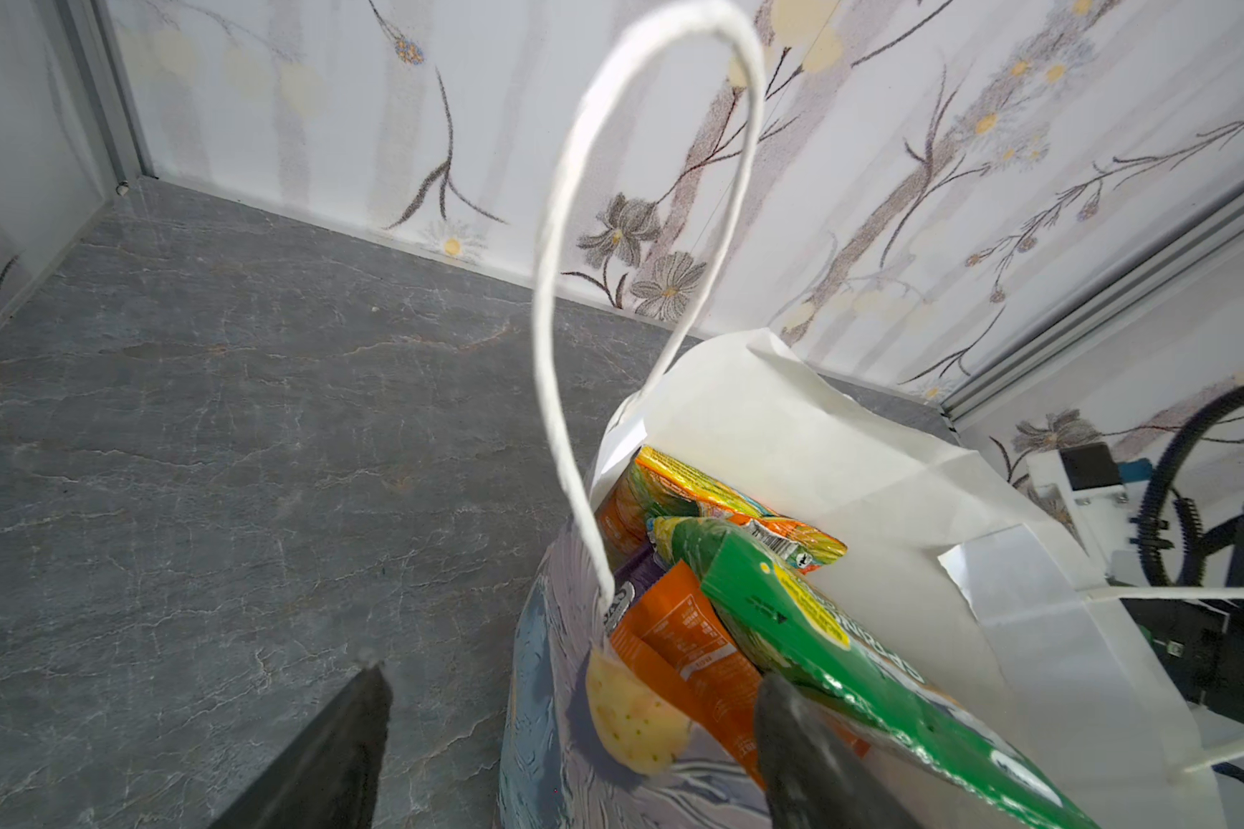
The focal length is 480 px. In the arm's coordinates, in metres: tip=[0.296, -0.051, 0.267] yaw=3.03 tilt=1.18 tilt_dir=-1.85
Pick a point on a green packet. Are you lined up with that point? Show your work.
Green packet: at (792, 631)
Going straight down, the gripper lands at: (402, 792)
Offset right in the picture ≈ 0.072 m
Offset up in the picture ≈ 0.022 m
Picture right, in the arm's axes = (cos(yaw), sin(yaw)) = (cos(3.03), sin(3.03)) = (-0.994, 0.111)
Picture up, in the arm's axes = (-sin(yaw), cos(yaw)) = (-0.111, -0.994)
Move = offset right * picture right + offset up * picture up = 0.072 * (-0.994, 0.111) + 0.022 * (-0.111, -0.994) = (-0.074, -0.014) m
New position = tip + move = (0.296, -0.051) + (-0.074, -0.014) = (0.222, -0.065) m
Length of the move = sqrt((-0.074)^2 + (-0.014)^2) = 0.075 m
Lined up (within 0.02 m)? 0.075 >= 0.02, so no
